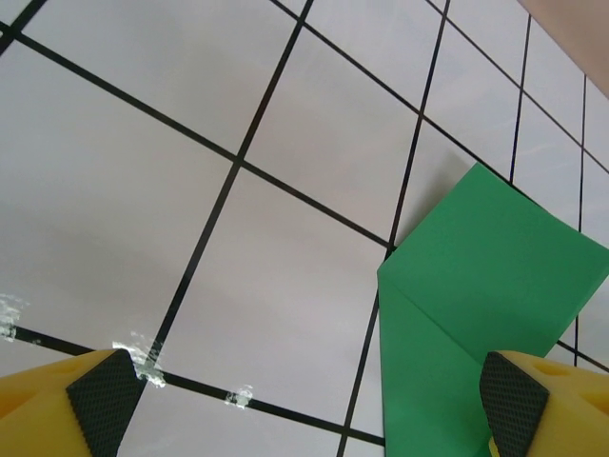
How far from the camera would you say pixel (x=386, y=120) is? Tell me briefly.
9.4 inches from the camera.
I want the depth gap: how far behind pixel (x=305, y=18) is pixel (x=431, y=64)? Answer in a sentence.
Pixel (x=431, y=64) is 2.0 inches farther back.
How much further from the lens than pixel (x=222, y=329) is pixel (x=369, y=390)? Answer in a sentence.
Depth difference is 1.2 inches.
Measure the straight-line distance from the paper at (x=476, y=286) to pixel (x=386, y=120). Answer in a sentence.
That's roughly 4.5 inches.
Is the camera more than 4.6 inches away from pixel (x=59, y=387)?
no
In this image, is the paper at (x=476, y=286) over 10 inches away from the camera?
no
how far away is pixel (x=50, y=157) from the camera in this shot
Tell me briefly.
Approximately 5.6 inches.
